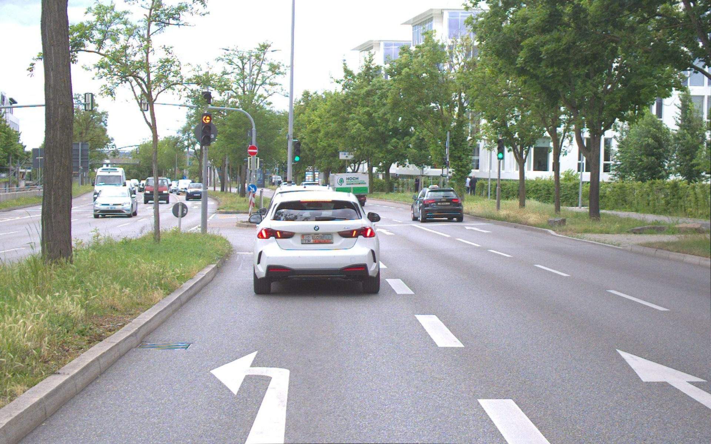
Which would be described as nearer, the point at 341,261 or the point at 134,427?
the point at 134,427

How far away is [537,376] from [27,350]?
406 centimetres

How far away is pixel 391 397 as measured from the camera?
931 centimetres

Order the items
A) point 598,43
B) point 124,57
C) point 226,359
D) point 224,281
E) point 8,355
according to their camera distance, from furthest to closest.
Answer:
1. point 598,43
2. point 124,57
3. point 224,281
4. point 226,359
5. point 8,355

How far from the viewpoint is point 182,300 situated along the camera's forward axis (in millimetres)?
15587

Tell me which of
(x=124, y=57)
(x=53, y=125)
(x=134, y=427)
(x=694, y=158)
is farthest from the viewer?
(x=694, y=158)

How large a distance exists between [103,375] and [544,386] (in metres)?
3.45

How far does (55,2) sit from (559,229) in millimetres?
24932

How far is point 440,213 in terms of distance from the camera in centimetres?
5080

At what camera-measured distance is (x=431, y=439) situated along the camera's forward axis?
25.8ft

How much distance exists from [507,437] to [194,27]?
2070 centimetres

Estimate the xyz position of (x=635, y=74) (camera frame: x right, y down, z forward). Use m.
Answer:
(9.80, -4.92, 44.02)

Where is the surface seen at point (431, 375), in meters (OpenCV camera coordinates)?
(0.63, 1.28, 10.32)

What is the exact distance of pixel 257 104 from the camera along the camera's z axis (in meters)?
77.4

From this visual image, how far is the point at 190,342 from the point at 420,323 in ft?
9.92

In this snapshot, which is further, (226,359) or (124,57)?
(124,57)

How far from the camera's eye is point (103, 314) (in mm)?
13653

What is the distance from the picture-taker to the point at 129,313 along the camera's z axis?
46.3ft

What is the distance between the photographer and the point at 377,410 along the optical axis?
882 cm

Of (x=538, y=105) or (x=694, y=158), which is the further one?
(x=694, y=158)

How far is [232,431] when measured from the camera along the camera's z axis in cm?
793

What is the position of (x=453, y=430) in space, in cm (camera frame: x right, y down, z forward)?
(63, 134, 802)

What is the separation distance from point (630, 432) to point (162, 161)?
65.1ft
